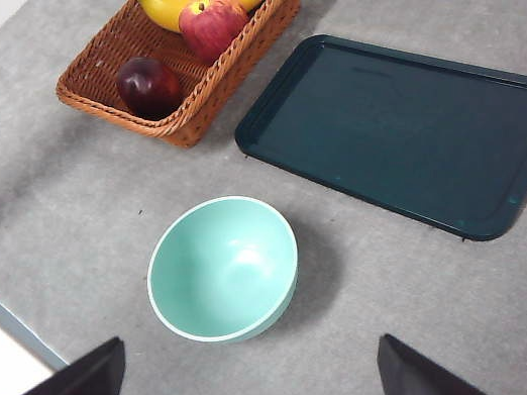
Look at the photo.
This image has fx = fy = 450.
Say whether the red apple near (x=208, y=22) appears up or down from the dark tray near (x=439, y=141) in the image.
up

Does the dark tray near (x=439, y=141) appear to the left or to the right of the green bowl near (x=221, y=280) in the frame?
right

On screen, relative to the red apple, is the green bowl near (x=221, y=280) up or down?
down

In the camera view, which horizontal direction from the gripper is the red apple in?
left

